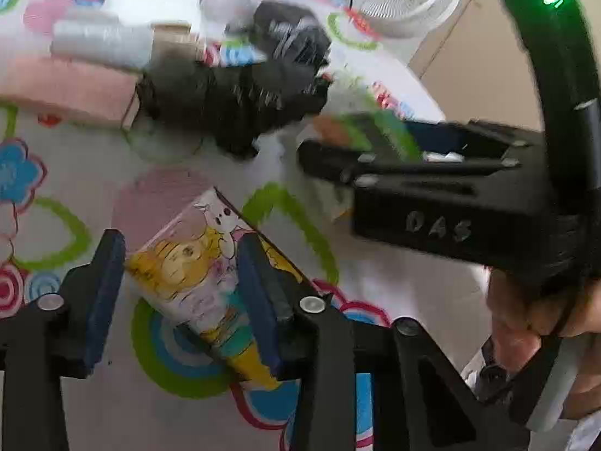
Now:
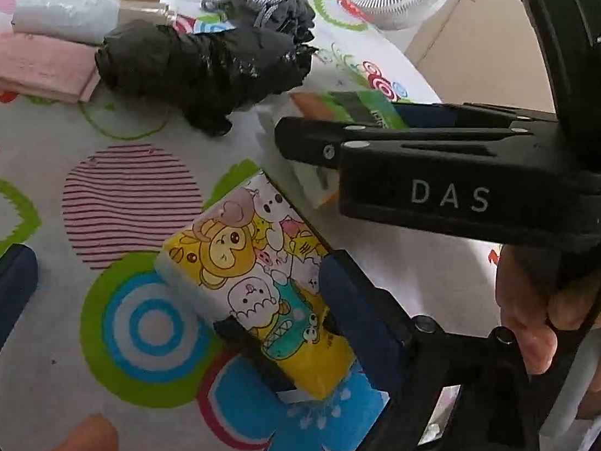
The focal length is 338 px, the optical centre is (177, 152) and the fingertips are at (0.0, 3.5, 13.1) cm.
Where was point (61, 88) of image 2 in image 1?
[103, 114]
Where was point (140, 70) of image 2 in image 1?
[182, 105]
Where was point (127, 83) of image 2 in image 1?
[169, 116]
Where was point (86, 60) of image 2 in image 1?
[125, 88]
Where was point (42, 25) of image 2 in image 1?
[81, 52]
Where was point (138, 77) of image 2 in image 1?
[180, 112]
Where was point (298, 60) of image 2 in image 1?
[317, 92]
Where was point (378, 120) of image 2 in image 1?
[388, 141]
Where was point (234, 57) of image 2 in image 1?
[261, 90]
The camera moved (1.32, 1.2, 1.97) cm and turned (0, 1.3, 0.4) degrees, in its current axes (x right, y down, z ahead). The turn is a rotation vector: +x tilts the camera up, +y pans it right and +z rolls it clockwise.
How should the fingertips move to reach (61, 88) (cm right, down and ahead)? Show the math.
Match in image 1: (103, 114)
Lens distortion: too large to triangulate
Depth by eye ≈ 15.7 cm
Right of the camera ≈ -5.7 cm
Down from the camera ≈ -3.1 cm
Offset = (right, down, depth) - fingertips = (-5.7, -3.1, 15.7) - (0.0, 3.5, 13.1) = (-5.7, -6.6, 2.6) cm
If I closed now, would that point be between the fingertips? no
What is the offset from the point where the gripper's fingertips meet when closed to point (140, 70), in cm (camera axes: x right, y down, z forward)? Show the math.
Match in image 1: (182, 105)
Lens distortion: small
Without the rotation = (182, 105) rotated by (0, -1.3, -0.4) degrees = (174, 105)
Disparity in y = 105 - 70 = 35 px
Pixels from centre = 105 - 152 = -47 px
Depth = (focal length × move down - pixels from centre × move ahead) / disparity = (338 × 1.2 - (-47) × 1.97) / 35 = (405.6 - (-92.59)) / 35 = 498.19 / 35 = 14.2 cm
Right of the camera = (x - centre x) × depth / focal length = (140 - 177) × 14.2 / 338 = -1.6 cm
Down from the camera = (y - centre y) × depth / focal length = (70 - 152) × 14.2 / 338 = -3.4 cm
Offset = (right, down, depth) - fingertips = (-1.6, -3.4, 14.2) - (0.0, 3.5, 13.1) = (-1.6, -6.9, 1.1) cm
If I closed now, would that point be between the fingertips? no
